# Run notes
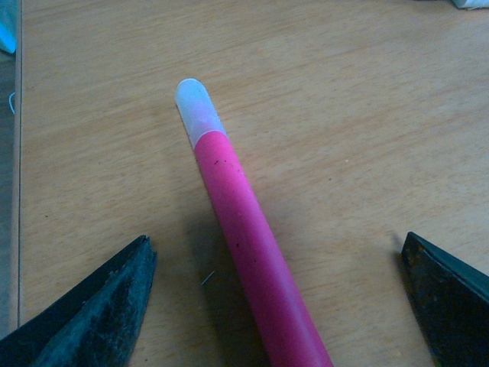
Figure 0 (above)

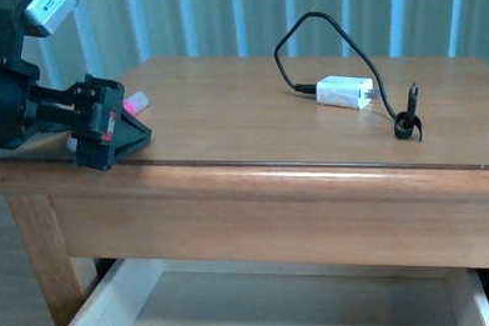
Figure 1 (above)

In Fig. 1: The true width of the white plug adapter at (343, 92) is 30 mm.
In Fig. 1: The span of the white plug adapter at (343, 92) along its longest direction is 53 mm.
